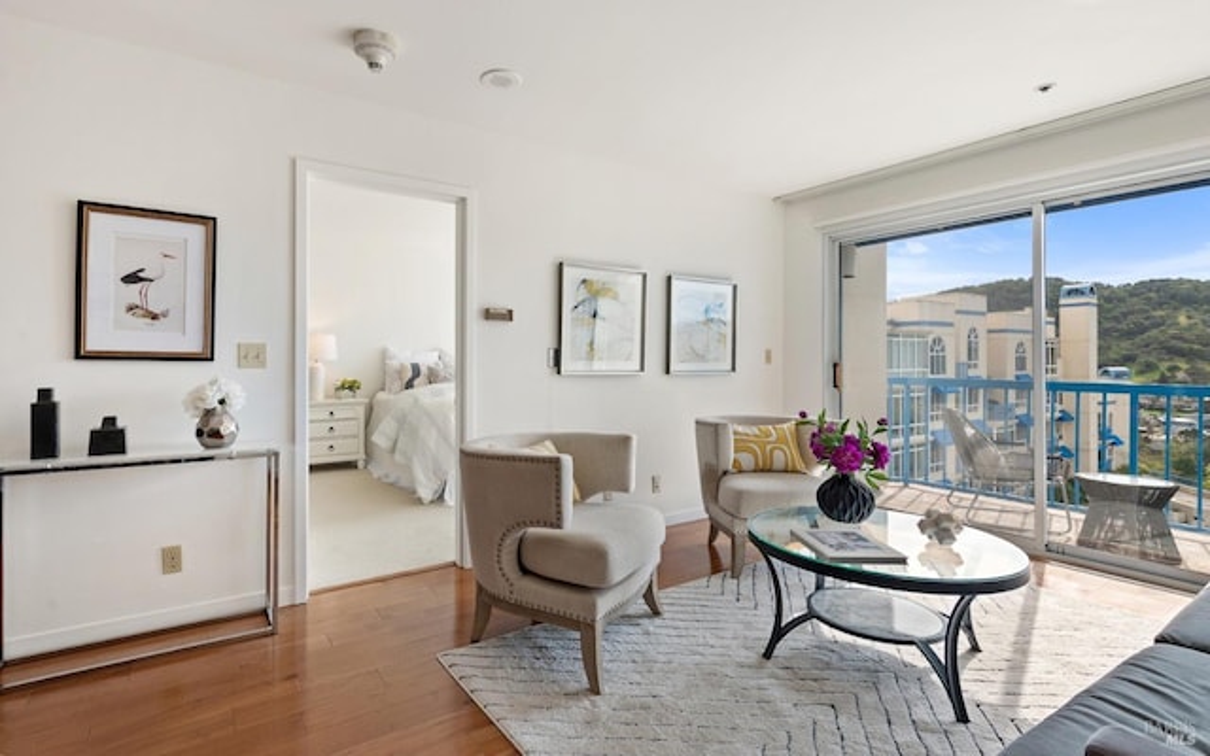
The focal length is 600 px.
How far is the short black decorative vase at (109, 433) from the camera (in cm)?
226.3
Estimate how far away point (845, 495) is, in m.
2.40
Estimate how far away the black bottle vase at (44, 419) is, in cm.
215.6
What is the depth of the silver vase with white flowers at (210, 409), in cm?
239.3
